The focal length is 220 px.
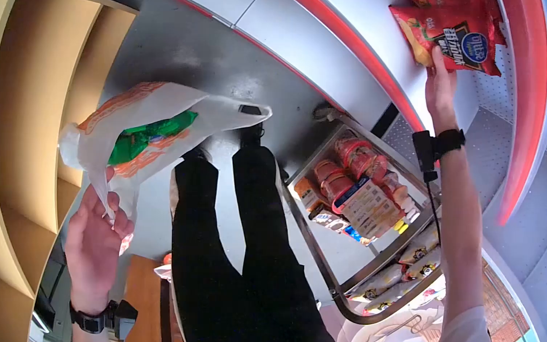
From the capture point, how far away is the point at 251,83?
0.850 meters

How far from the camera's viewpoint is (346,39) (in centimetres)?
32.1

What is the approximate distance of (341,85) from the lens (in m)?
0.741

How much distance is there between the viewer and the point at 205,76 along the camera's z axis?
2.562 feet

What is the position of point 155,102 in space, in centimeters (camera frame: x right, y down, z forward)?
(-25.0, -14.7, 41.0)

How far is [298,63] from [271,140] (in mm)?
390

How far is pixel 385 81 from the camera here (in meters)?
0.375

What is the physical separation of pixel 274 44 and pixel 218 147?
522 mm

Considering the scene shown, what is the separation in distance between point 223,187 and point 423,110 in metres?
0.689

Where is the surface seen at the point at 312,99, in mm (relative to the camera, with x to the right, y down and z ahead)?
(179, -327, 970)

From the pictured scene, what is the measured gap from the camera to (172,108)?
419 millimetres

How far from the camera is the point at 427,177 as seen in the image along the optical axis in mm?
319

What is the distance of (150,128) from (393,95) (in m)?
0.580

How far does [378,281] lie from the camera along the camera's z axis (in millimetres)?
503

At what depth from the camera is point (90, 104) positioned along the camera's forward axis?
62.6 centimetres

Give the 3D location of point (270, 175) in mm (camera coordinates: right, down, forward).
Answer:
(-10, 17, 819)
